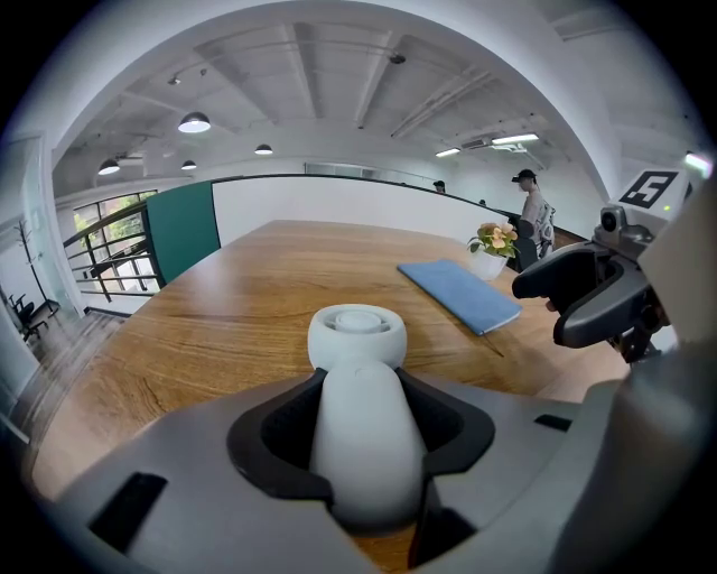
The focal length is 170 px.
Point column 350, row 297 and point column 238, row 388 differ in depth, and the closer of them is point column 238, row 388.
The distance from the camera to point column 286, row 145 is 423.1 cm.
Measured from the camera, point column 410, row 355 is 15.8 cm away.
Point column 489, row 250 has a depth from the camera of 33.9 cm.
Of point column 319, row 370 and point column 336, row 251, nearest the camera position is point column 319, row 370.
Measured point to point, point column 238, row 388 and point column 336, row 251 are 34.9 cm apart.
